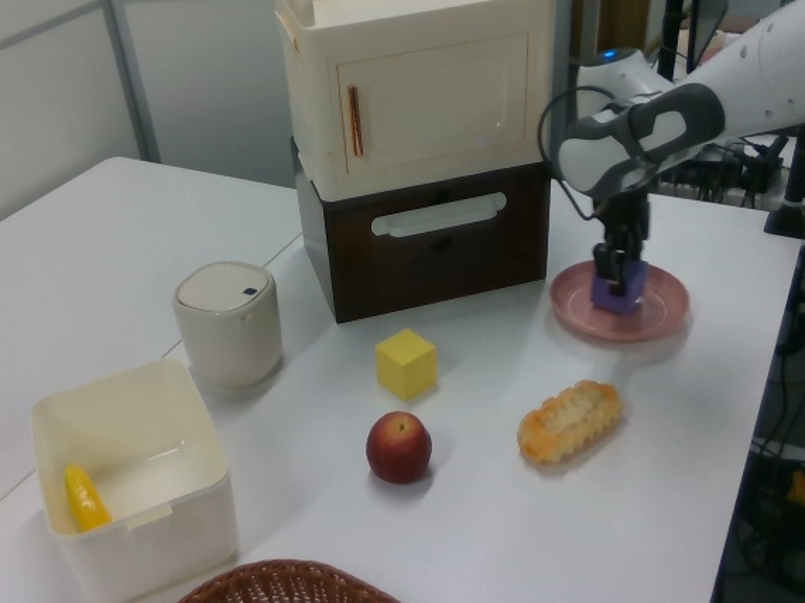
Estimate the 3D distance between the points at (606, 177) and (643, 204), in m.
0.208
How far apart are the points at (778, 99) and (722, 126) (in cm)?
6.3
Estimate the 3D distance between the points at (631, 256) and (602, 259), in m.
0.109
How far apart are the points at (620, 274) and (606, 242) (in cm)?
6.0
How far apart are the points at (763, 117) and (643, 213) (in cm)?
36.6
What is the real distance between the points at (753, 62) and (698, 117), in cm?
7.2
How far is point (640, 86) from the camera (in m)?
1.037
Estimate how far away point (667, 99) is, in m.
0.871
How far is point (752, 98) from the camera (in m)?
0.810
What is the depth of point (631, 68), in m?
1.050
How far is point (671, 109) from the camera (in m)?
0.868
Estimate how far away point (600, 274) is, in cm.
121.4
